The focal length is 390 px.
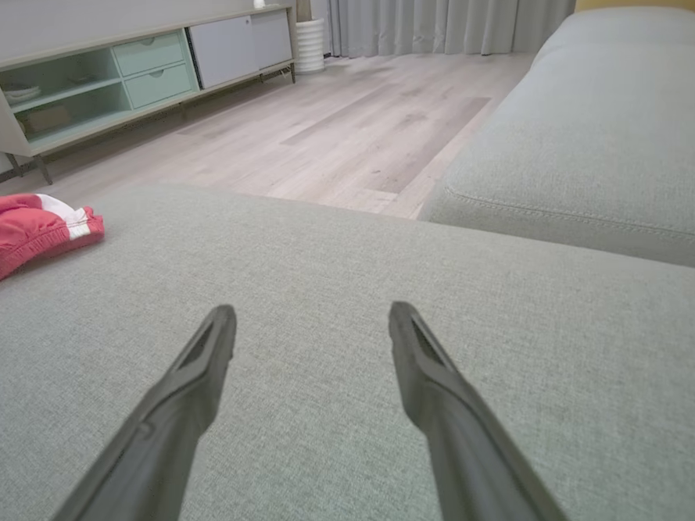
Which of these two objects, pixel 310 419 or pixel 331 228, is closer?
pixel 310 419

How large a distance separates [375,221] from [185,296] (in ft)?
0.670

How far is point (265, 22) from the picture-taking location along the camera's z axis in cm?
254.8

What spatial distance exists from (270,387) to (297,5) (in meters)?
3.522

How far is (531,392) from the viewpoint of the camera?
20.3 cm

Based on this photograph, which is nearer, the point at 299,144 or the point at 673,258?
the point at 673,258

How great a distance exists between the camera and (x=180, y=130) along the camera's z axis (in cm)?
213.3

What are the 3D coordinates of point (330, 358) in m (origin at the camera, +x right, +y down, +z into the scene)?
(-0.010, 0.059, 0.229)

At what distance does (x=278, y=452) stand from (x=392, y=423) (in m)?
0.059

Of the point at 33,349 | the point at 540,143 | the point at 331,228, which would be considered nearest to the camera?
the point at 33,349

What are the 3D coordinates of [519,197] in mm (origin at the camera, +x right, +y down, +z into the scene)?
(205, -75, 490)

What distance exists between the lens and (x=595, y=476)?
16.7 cm

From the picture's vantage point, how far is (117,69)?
1.785 meters

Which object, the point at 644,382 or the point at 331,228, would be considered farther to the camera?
the point at 331,228

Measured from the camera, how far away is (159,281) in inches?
12.29

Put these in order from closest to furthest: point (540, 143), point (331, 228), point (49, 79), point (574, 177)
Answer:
point (331, 228)
point (574, 177)
point (540, 143)
point (49, 79)

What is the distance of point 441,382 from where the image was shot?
8.1 centimetres

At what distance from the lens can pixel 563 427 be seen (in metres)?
0.187

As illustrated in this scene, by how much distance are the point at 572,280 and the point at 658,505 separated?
16.3cm

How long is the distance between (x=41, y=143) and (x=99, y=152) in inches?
14.85

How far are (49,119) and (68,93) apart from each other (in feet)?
0.651

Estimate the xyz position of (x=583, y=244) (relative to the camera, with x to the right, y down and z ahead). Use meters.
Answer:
(0.260, -0.017, 0.453)

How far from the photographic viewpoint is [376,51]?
3.650 meters
